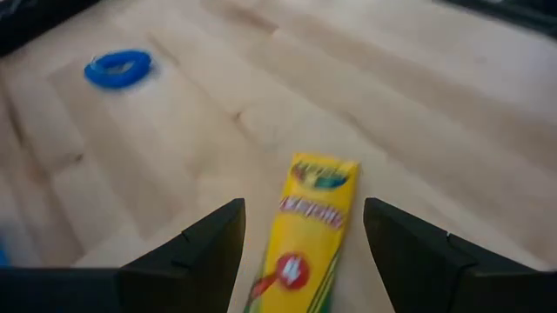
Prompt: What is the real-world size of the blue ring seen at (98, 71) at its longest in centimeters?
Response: 5.7 cm or so.

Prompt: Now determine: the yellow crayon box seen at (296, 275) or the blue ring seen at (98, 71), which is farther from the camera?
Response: That's the blue ring.

